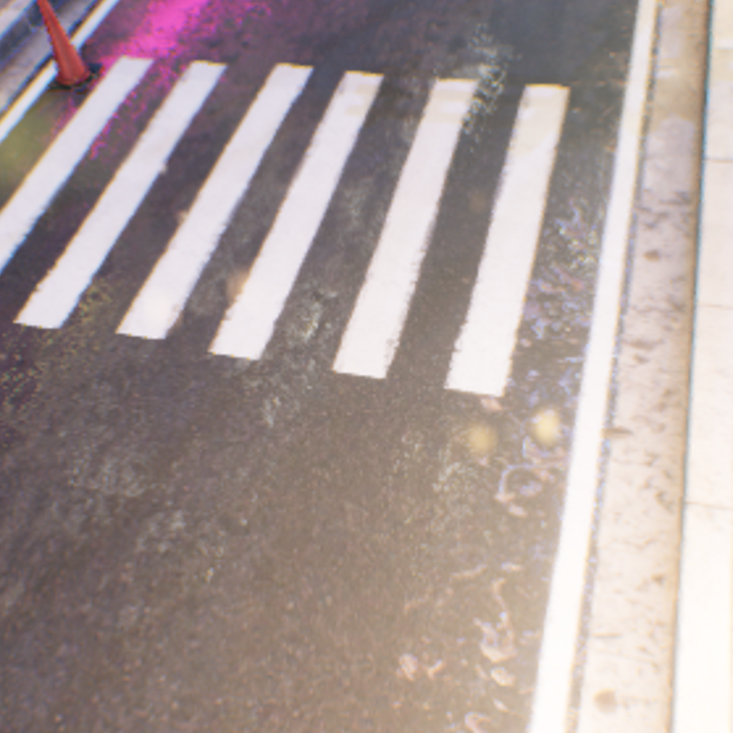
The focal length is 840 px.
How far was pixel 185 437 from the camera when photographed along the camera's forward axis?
16.6ft

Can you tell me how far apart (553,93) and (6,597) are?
17.7 feet

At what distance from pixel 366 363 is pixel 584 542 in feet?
5.67

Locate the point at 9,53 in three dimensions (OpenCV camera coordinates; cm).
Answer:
(-335, -293, 800)

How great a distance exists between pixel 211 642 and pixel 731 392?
308cm

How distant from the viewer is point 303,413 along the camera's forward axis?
507 centimetres

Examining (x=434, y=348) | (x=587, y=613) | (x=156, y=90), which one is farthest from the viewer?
(x=156, y=90)

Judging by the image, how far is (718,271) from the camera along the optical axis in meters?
5.15

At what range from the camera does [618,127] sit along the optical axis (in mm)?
6465

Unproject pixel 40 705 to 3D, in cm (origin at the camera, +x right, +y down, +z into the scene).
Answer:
(-160, 167, 413)

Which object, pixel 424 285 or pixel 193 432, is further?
pixel 424 285

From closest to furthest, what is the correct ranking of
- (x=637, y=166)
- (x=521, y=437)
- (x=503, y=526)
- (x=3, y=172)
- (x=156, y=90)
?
(x=503, y=526)
(x=521, y=437)
(x=637, y=166)
(x=3, y=172)
(x=156, y=90)

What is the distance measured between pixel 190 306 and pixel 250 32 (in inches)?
136

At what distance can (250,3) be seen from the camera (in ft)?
27.0

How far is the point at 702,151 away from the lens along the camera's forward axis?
5.90 metres

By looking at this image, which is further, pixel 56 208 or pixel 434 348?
pixel 56 208

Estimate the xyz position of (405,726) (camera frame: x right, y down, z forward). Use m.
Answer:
(0.19, 1.68, 3.89)

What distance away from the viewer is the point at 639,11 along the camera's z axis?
24.4 feet

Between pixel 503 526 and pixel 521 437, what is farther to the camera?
pixel 521 437

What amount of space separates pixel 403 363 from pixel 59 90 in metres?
4.50

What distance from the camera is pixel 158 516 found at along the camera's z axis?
4734 mm

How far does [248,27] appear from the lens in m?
7.95

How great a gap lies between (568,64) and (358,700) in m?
5.43
